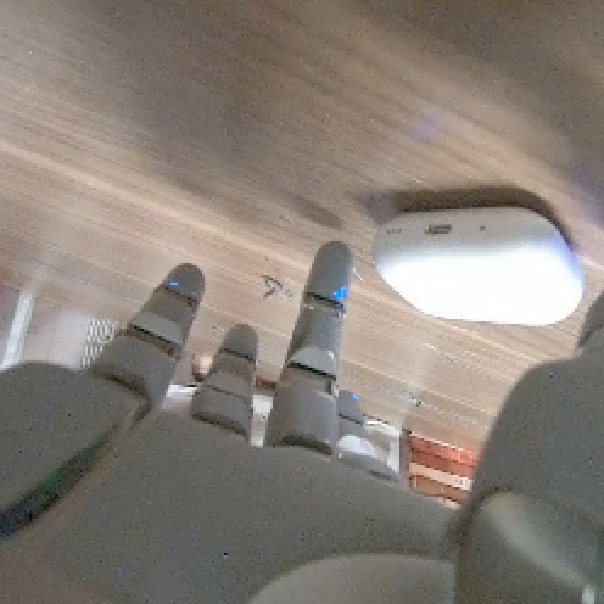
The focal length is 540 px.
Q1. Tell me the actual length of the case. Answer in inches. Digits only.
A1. 2.3

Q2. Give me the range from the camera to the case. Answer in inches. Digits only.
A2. 5.9

